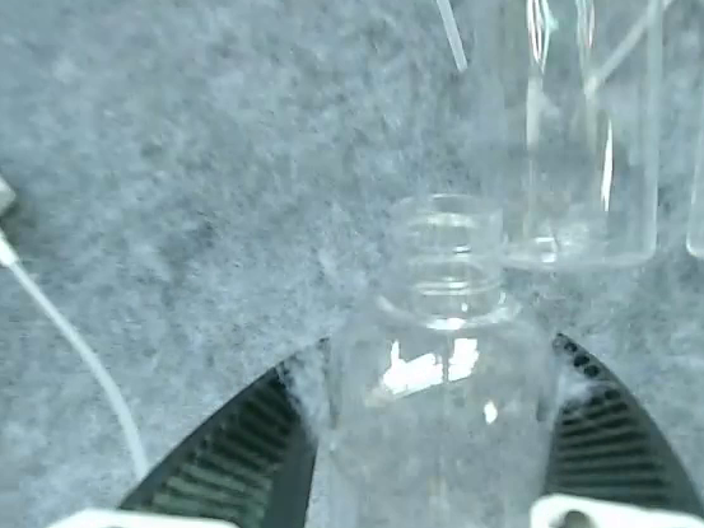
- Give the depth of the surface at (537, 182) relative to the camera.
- ~16.4 cm
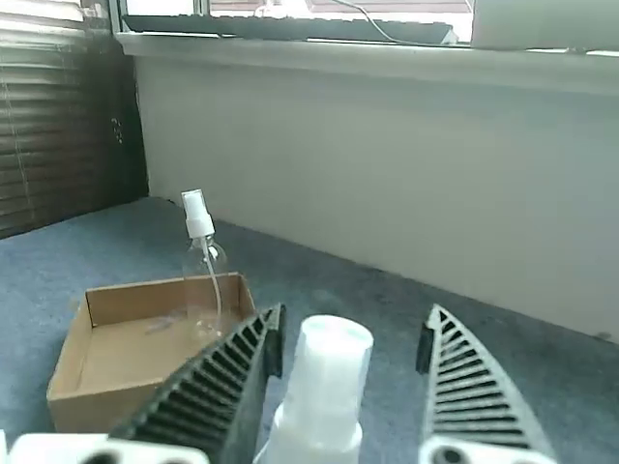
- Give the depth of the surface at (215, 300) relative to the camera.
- ~41.2 cm
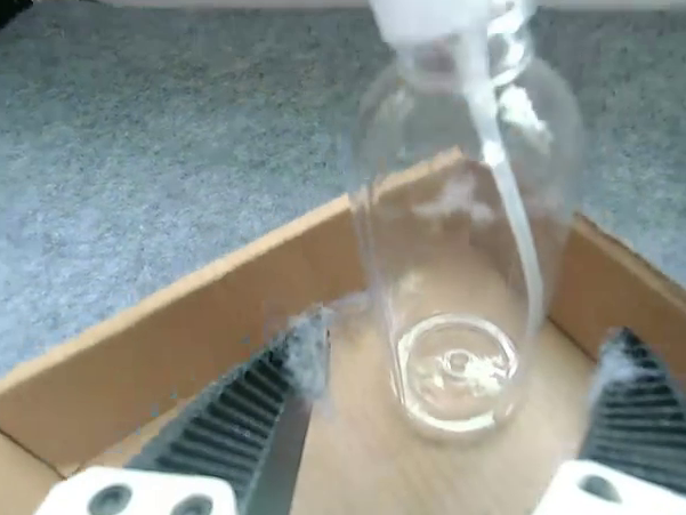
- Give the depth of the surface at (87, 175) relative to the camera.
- ~25.4 cm
